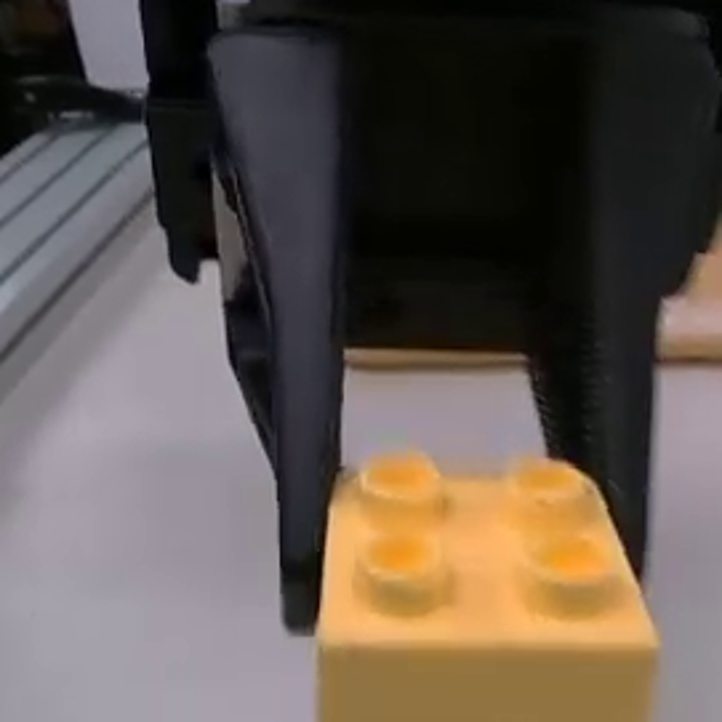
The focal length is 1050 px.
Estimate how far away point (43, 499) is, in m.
0.459
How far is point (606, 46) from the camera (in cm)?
15.6
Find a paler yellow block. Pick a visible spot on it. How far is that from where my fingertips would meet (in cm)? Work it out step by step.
Where the fingertips would meet: at (461, 691), depth ≈ 9.5 cm
Paler yellow block: at (488, 640), depth ≈ 9.7 cm
Ahead = object depth − fingertip depth = 9.7 − 9.5 = 0.2 cm
Right of the fingertips ≈ 0.3 cm
Down from the fingertips ≈ -0.4 cm
Distance = √(ahead² + right² + down²) = √(0.2² + 0.3² + (-0.4)²) = 0.5 cm
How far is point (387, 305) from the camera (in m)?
0.186
